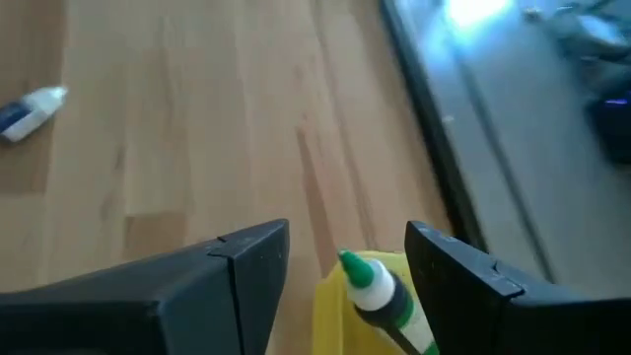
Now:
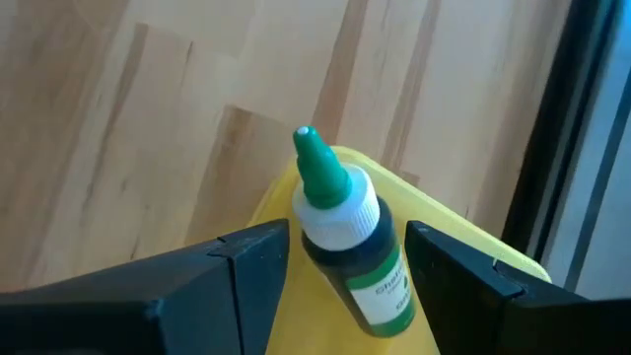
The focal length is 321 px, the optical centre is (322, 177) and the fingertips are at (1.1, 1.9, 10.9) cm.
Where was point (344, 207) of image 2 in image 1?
[374, 283]
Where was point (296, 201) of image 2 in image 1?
[347, 289]
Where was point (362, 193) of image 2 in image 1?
[380, 272]
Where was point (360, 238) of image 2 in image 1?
[388, 297]
